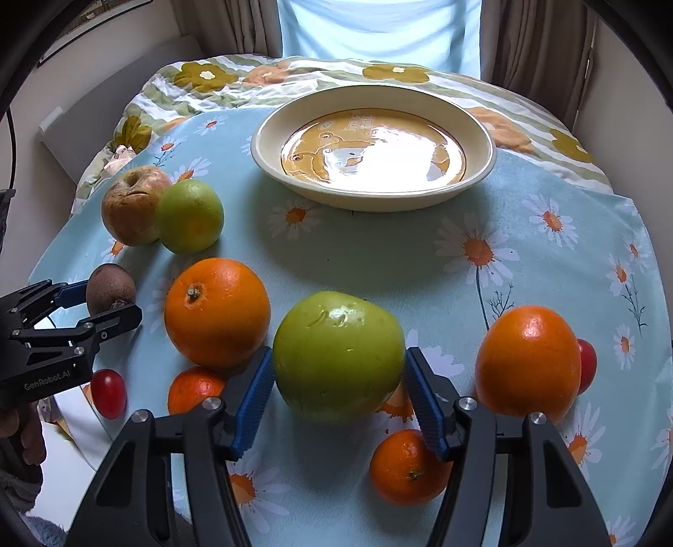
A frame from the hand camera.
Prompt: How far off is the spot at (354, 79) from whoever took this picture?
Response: about 70.5 cm

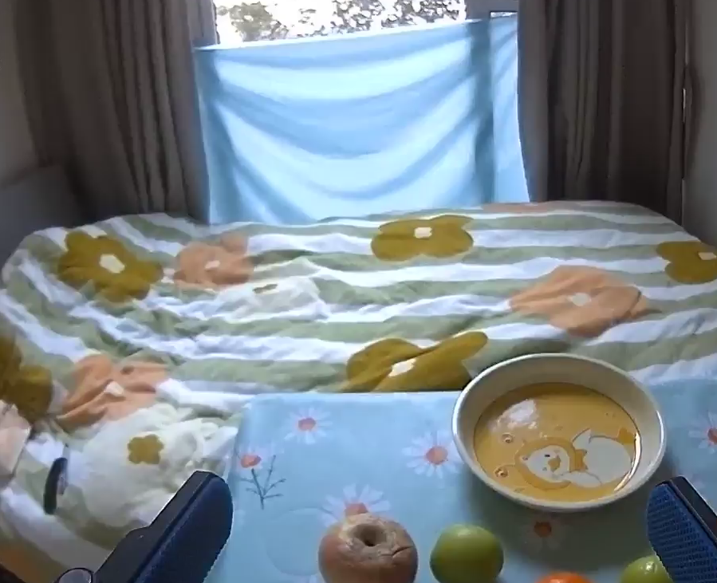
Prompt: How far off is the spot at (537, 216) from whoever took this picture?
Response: about 127.9 cm

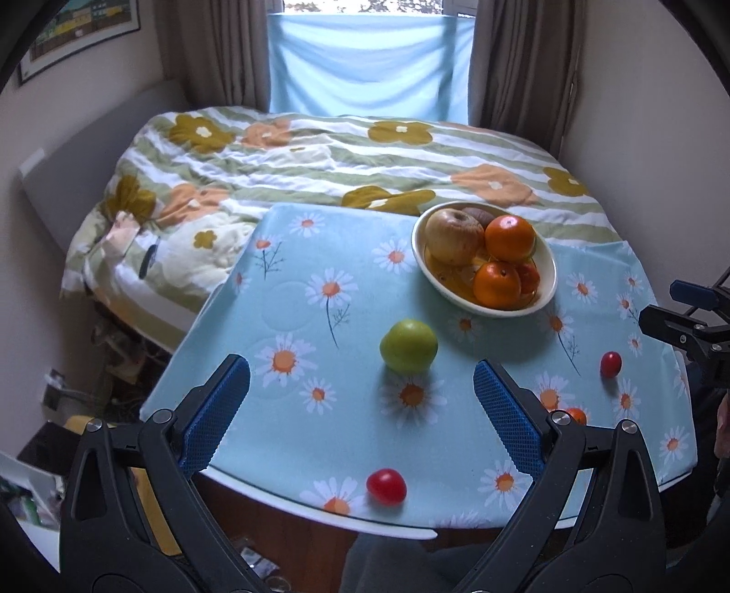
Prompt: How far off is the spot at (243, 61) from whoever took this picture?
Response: about 104.7 cm

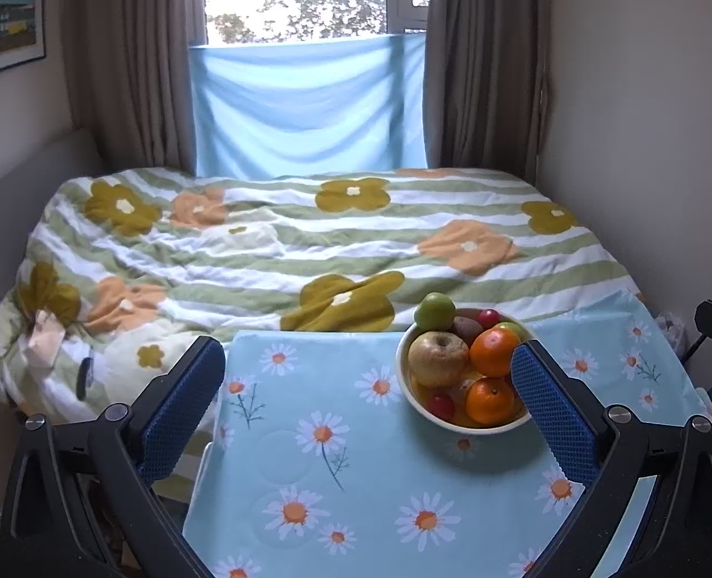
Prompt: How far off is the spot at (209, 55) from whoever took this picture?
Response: about 117.0 cm

